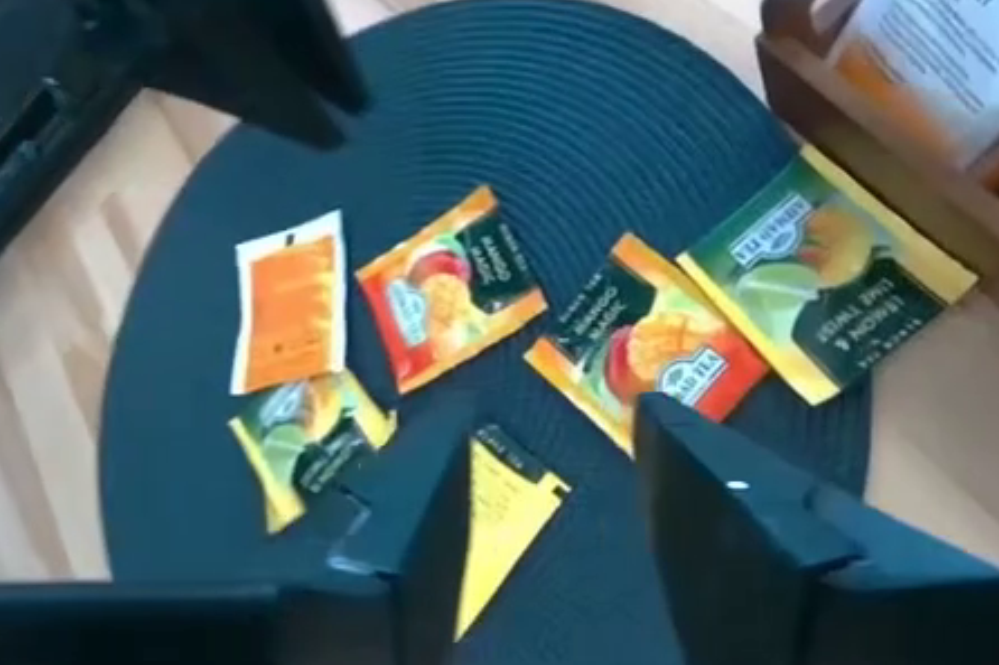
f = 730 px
Suppose a toy car drives from the orange-yellow tea packet at column 290, row 348 straight to the photo's right side. Does it have to cross the middle of the photo? yes
Along the image's horizontal, which way should someone push the printed fruit label at column 818, row 269 to move it toward the yellow packet at column 310, row 426, right or left? left
If this photo were rotated 90 degrees counterclockwise, would the printed fruit label at column 818, row 269 end up above or below the orange-yellow tea packet at column 290, row 348? above
Which border of the image, left or right, is nearer to the yellow packet at column 310, row 426? left
